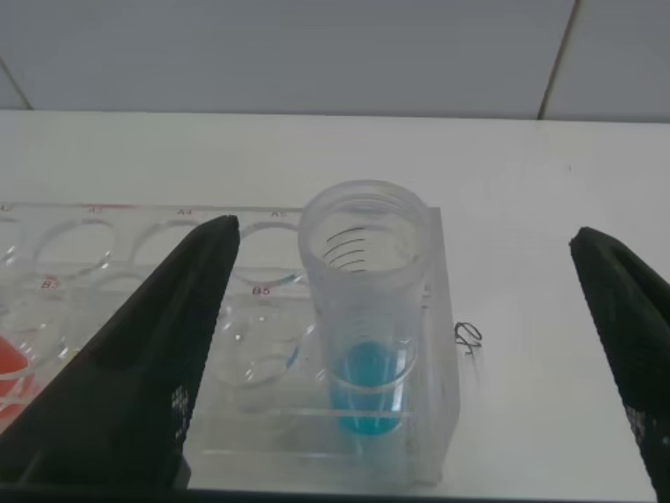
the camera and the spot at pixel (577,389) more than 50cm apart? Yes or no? no
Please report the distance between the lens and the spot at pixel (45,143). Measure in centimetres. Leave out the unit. 34.9
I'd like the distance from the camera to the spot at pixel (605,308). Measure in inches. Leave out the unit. 3.8
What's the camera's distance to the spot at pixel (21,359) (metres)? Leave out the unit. 0.170
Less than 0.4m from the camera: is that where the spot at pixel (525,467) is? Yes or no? yes
